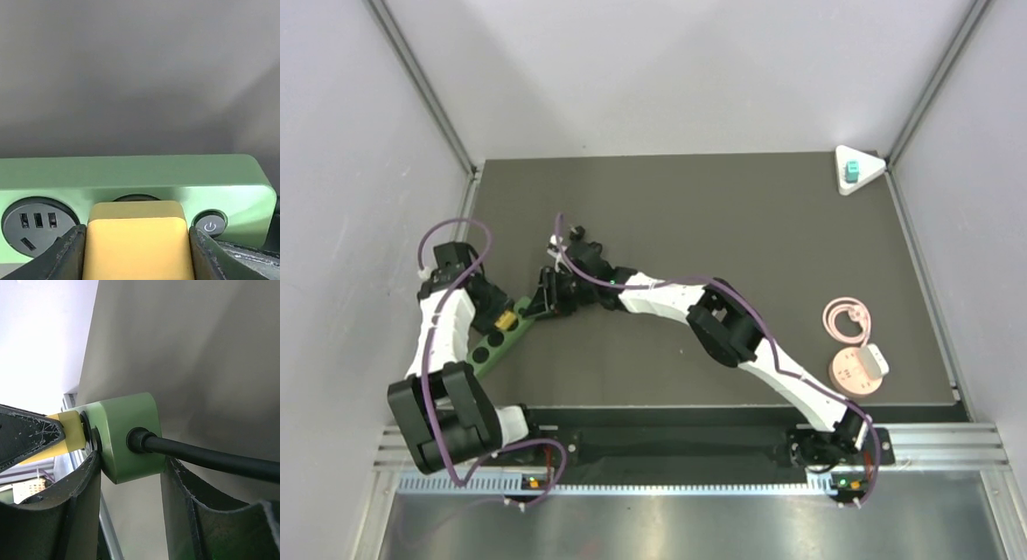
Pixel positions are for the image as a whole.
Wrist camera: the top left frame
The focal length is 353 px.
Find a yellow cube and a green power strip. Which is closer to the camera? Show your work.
Yellow cube: pixel (136, 260), depth ~ 12.7 cm
Green power strip: pixel (23, 185), depth ~ 15.6 cm
Comparison: 12.7 < 15.6
Answer: yellow cube
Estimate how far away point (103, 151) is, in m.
0.21
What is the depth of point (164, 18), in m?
0.18
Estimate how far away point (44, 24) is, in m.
0.17
